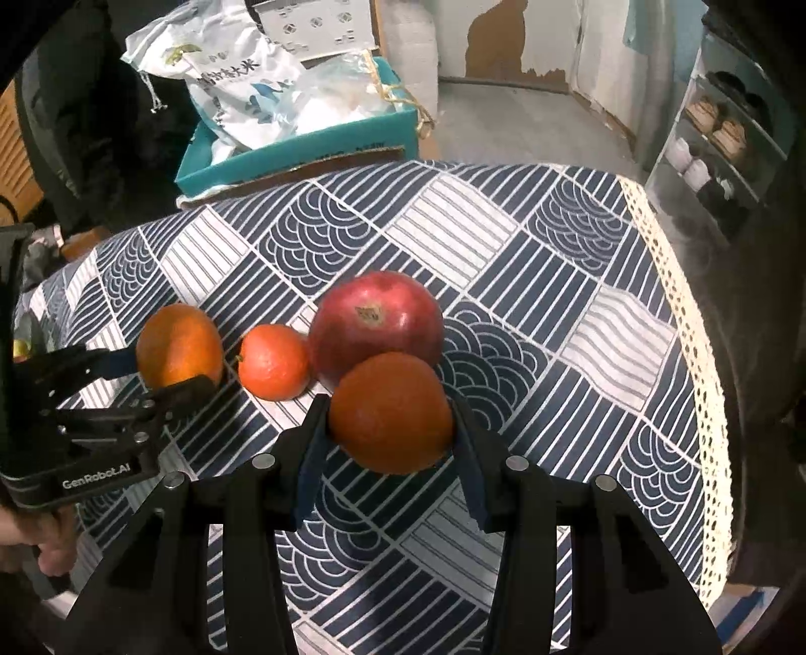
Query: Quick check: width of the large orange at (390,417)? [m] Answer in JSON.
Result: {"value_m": 0.042}
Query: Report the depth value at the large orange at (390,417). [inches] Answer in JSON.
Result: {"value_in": 3.7}
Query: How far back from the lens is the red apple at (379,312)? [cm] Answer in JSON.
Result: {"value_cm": 13.9}
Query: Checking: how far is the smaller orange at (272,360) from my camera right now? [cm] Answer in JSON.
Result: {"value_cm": 15.4}
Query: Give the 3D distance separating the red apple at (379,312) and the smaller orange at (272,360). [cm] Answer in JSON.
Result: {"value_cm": 6.3}
